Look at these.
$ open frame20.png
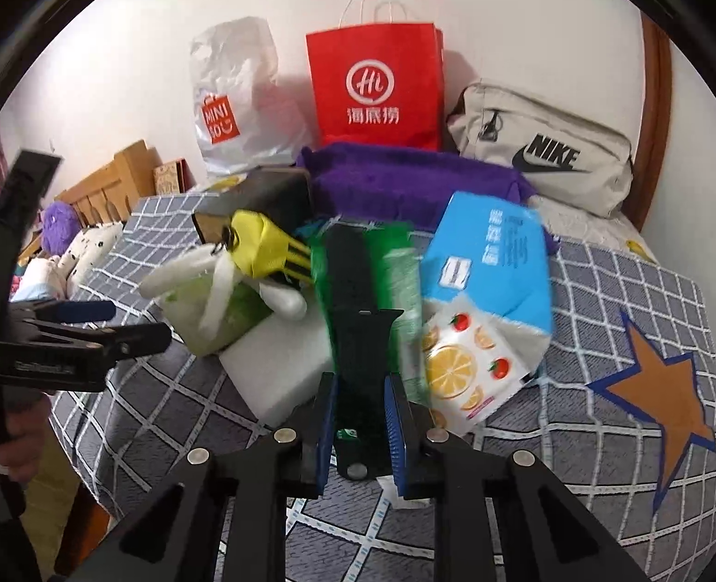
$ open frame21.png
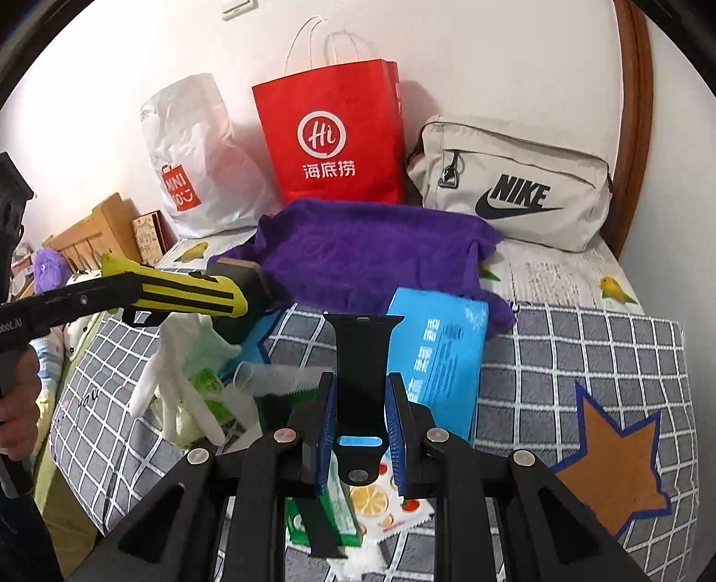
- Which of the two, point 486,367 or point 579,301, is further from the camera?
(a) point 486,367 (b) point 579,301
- b
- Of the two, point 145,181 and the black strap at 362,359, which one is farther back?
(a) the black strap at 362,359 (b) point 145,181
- b
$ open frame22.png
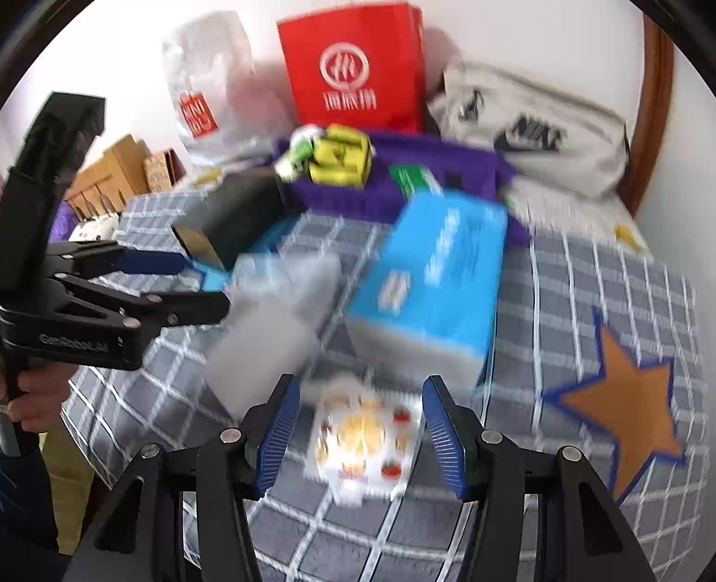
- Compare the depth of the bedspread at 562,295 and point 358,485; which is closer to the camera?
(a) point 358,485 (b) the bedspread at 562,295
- a
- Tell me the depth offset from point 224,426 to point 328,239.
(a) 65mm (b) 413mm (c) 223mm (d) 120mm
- d
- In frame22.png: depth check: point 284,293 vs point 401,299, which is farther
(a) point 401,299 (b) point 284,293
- b
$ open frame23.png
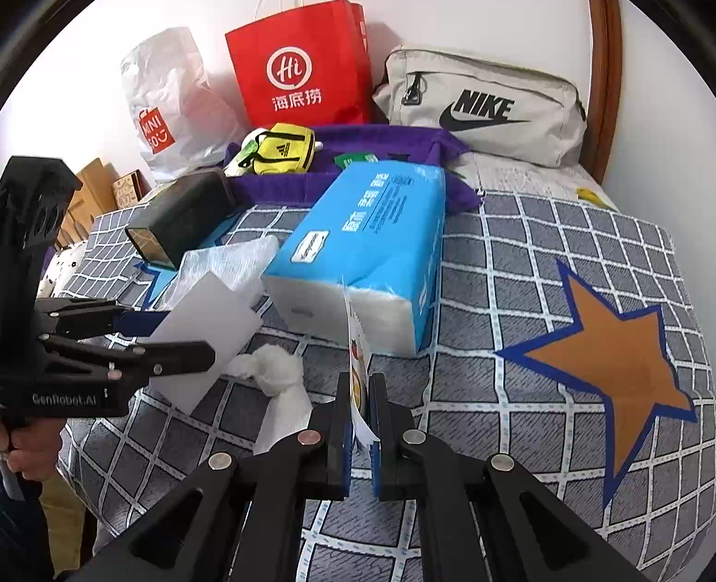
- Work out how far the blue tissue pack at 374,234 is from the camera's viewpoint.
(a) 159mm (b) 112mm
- a
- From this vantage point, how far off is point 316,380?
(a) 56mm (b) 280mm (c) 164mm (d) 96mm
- c
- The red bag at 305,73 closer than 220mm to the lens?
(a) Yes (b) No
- b
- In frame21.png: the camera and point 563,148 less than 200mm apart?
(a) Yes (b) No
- b
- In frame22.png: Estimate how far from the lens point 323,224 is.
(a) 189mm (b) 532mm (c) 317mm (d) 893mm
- c
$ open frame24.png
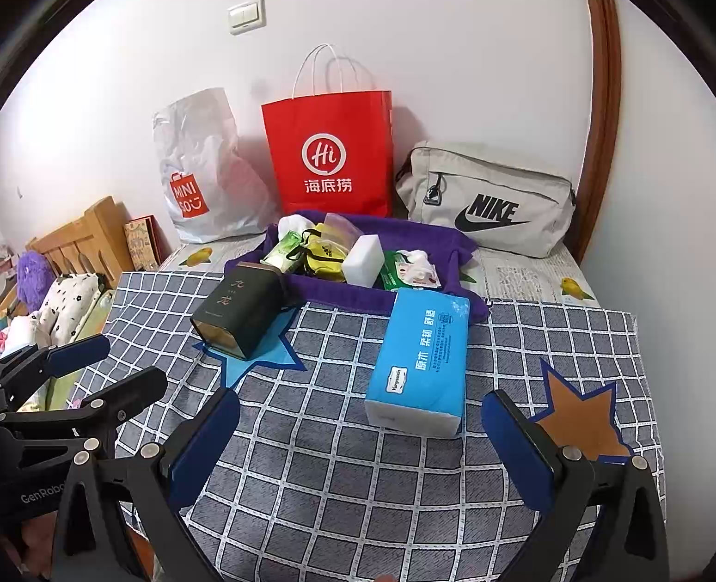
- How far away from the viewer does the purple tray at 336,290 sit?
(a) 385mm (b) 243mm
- a
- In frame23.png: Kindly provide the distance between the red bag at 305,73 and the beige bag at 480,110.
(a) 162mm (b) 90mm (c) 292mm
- c
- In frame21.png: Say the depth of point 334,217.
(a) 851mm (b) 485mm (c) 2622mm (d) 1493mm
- b
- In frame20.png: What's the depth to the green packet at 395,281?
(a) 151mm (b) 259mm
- a
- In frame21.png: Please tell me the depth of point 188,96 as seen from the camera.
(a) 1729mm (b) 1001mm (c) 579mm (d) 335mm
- d
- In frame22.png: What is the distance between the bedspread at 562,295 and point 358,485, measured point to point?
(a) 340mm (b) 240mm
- b
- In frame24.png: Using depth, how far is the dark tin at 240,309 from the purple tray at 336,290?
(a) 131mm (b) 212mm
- a
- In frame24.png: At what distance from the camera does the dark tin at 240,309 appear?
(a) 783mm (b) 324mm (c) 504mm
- b
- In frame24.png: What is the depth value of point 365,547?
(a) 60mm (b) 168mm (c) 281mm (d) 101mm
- b
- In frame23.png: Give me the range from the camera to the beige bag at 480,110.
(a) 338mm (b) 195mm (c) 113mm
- a
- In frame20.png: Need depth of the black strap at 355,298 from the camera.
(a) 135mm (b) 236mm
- a
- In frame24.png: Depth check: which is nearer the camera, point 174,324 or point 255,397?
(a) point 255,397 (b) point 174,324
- a
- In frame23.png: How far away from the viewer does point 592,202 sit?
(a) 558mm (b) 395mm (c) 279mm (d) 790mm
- c
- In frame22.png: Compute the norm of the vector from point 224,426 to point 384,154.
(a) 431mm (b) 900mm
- a
